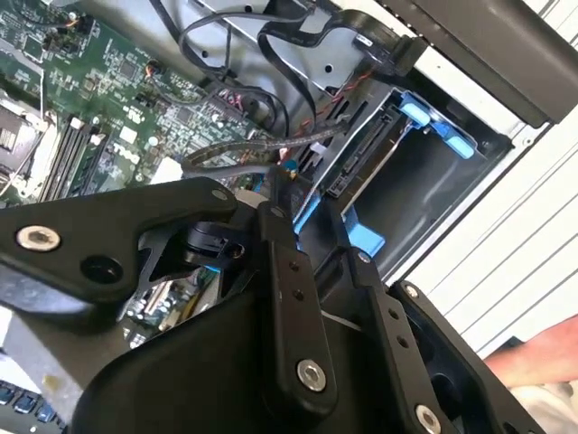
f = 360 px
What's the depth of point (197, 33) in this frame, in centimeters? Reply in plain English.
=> The camera sees point (197, 33) at a depth of 30.8 centimeters.
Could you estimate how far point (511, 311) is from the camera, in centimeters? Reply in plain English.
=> The estimated depth of point (511, 311) from the camera is 43.1 centimeters.
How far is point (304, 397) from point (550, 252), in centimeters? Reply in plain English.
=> In the real scene, point (304, 397) and point (550, 252) are separated by 44.0 centimeters, point to point.
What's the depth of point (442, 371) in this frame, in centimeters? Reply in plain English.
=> Point (442, 371) lies at roughly 9.9 centimeters from the camera.
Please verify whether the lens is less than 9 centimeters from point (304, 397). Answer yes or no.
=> yes
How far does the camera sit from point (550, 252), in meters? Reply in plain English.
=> Point (550, 252) appears at a camera distance of 0.393 meters.
